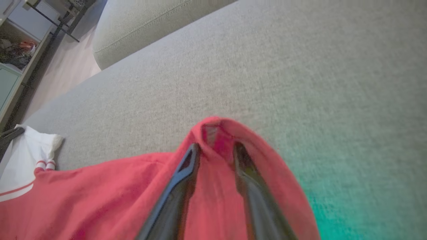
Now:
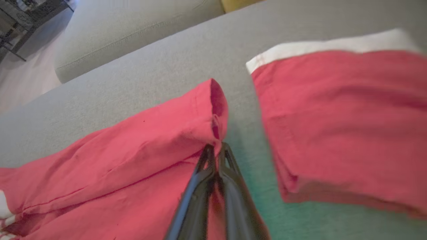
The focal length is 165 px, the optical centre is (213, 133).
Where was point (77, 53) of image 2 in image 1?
[114, 35]
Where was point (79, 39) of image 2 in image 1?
[115, 18]
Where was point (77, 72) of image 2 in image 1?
[114, 57]
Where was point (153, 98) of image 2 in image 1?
[201, 114]
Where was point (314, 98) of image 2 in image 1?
out of view
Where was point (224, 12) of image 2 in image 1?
out of view
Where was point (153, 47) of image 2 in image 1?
[203, 23]
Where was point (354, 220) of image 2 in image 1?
out of view
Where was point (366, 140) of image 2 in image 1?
out of view
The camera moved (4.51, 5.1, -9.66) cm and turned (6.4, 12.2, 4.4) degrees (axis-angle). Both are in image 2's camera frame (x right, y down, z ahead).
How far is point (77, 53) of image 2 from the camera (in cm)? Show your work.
In image 1: (114, 35)
Lens distortion: too large to triangulate
Depth ≈ 45.9 cm
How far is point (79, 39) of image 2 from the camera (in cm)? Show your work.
In image 1: (115, 18)
Lens distortion: too large to triangulate
Depth ≈ 46.5 cm
